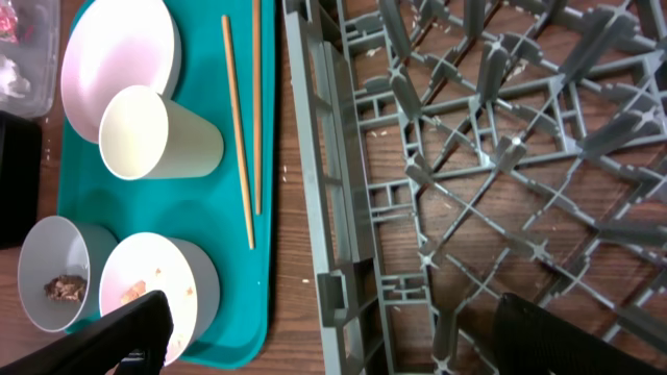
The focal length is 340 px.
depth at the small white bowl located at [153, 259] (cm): 34.2
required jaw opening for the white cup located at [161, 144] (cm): 6.6
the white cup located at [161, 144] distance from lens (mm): 258
